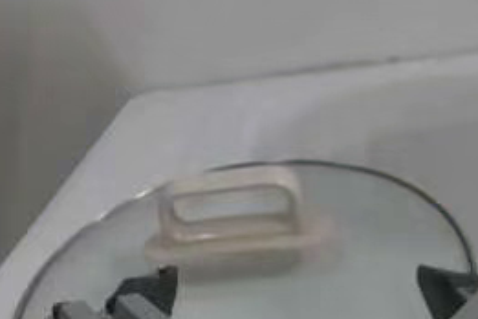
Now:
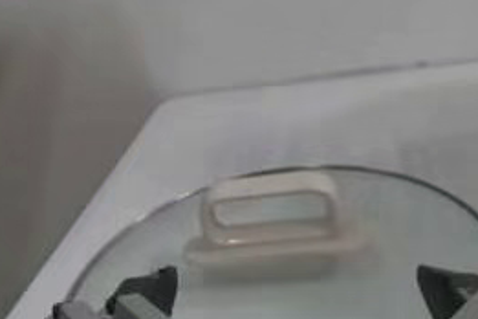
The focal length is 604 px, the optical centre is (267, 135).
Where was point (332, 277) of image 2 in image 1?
[295, 274]
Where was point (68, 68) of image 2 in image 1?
[34, 63]
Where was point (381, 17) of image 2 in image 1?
[352, 11]
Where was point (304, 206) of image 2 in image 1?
[266, 201]
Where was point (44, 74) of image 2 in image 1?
[9, 69]
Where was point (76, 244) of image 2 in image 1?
[35, 243]
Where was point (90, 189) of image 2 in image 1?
[58, 187]
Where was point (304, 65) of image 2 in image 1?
[275, 59]
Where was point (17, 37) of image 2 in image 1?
out of view
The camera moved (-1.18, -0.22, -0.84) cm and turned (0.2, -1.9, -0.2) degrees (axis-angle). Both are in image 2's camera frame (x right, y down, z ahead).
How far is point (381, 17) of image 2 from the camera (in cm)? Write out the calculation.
In image 1: (352, 11)
Lens distortion: small
With the camera's turn undone = (352, 11) rotated by (-0.2, 1.9, 0.2) degrees = (373, 13)
Shift in x = 373 - 381 = -8 px, too small to triangulate
Depth by eye: about 70.0 cm
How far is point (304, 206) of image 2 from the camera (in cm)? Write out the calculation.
In image 1: (266, 201)
Lens distortion: small
With the camera's turn undone = (266, 201) rotated by (-0.2, 1.9, 0.2) degrees = (286, 203)
Shift in x = 286 - 304 = -18 px
Pixels from centre = 286 - 267 = 19 px
Depth = (focal length * move right - pixels from centre * move ahead) / shift = (604 * (-1.18) - 19 * (-0.84)) / (-18) = (-712.72 - (-15.96)) / (-18) = -696.76 / (-18) = 38.7 cm
